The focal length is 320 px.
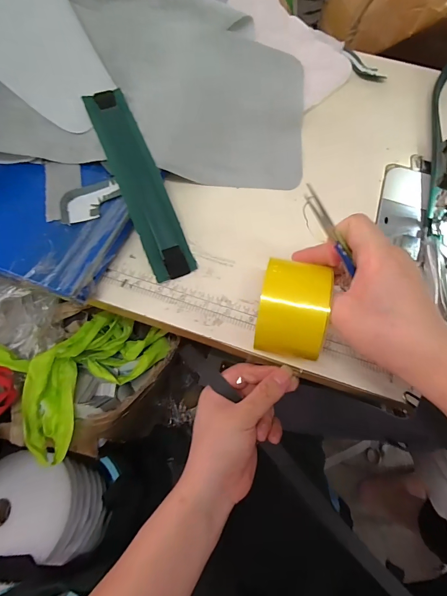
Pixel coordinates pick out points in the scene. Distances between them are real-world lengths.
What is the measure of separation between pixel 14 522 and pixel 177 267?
1.770 ft

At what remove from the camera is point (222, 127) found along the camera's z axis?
1.353ft

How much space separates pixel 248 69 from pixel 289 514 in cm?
55.3

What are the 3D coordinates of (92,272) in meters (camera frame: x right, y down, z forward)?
(-0.131, -0.028, 0.331)

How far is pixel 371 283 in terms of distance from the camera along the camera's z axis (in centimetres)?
22.4

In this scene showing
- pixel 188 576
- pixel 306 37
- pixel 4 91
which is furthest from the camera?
pixel 306 37

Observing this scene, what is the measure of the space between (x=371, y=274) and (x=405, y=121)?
363 millimetres

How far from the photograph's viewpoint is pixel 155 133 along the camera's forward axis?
0.385 m

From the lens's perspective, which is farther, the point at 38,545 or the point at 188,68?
the point at 38,545

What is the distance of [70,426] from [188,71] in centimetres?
57.0

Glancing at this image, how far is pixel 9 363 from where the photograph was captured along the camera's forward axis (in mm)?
571

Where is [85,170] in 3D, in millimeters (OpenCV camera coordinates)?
(-159, -149, 373)

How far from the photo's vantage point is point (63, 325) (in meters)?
0.652

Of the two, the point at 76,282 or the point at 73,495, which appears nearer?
the point at 76,282

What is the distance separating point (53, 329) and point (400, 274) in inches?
24.05

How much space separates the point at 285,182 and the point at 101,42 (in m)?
0.299

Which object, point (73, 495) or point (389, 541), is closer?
point (73, 495)

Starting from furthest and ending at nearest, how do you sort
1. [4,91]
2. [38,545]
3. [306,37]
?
1. [38,545]
2. [306,37]
3. [4,91]

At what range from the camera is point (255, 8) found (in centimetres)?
45.8

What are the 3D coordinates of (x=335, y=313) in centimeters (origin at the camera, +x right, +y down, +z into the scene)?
(8.8, 1.1, 24.7)

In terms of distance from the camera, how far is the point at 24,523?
57.4 cm

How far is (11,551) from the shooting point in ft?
1.813

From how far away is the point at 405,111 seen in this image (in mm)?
447
